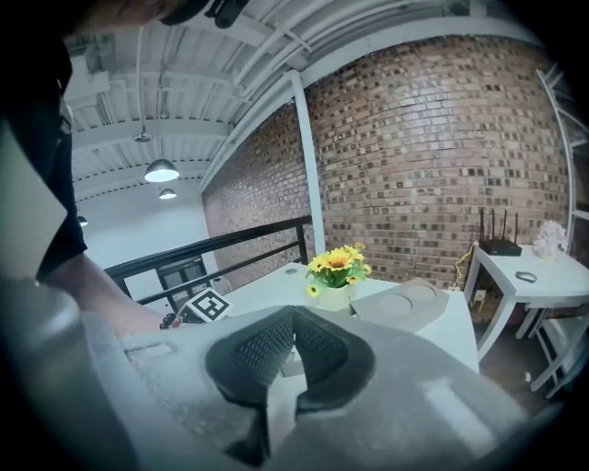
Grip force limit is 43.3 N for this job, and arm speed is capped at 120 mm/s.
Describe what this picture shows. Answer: A wrist-view shot of a gripper with dark fingers facing a white table with a pot of yellow flowers, with a person at the left and a room with hanging lamps behind.
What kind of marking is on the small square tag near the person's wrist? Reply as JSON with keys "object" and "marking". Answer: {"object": "square tag", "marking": "black and white fiducial-style pattern"}
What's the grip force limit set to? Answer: 43.3 N
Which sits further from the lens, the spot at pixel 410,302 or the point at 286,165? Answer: point at 286,165
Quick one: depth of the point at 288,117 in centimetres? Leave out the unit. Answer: 127.6
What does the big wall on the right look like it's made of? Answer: It looks like it's made of brick.
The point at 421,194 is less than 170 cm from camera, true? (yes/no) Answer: Yes.
